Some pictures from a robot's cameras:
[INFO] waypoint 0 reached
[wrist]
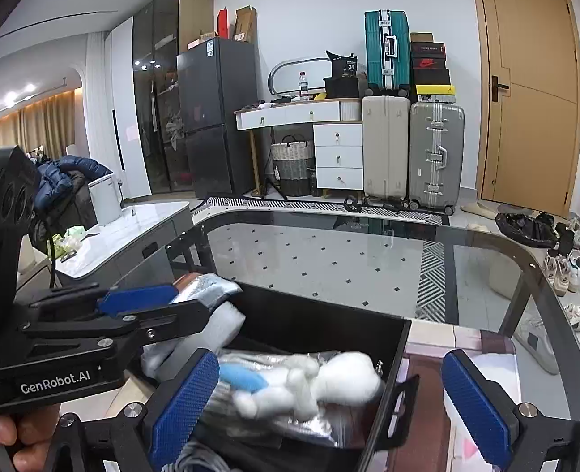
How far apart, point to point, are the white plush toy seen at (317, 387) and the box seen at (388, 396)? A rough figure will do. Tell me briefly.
About 4cm apart.
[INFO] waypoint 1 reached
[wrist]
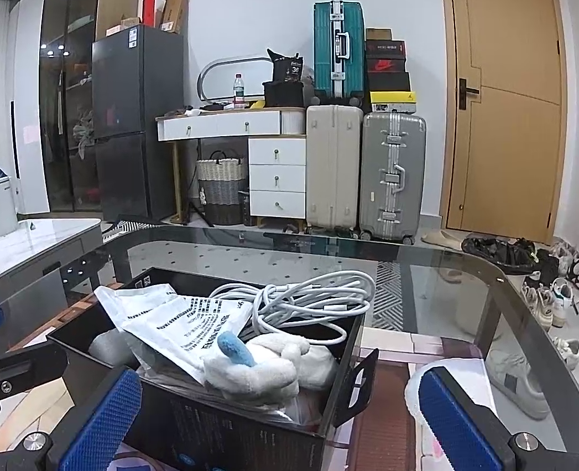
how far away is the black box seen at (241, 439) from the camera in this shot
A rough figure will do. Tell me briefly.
Somewhere near 13cm.
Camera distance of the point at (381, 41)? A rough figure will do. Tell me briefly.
Roughly 172cm.
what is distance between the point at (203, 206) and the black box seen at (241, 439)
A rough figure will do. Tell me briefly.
Roughly 226cm.
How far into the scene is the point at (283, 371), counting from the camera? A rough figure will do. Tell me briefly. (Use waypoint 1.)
I'd say 15cm.
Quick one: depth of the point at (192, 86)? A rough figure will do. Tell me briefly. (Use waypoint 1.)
It's roughly 235cm from the lens.
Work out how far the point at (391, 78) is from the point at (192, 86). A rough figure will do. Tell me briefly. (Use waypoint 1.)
They're about 146cm apart.
